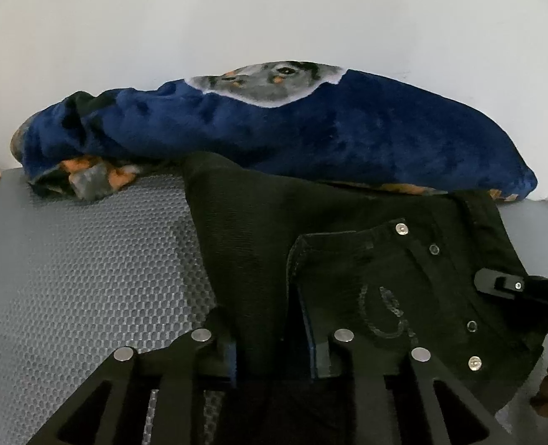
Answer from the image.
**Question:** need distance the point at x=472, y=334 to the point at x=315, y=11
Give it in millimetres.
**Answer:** roughly 312 mm

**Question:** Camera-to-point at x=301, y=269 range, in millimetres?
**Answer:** roughly 133 mm

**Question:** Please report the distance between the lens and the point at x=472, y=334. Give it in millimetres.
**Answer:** roughly 113 mm

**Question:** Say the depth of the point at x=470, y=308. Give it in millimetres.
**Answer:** roughly 124 mm

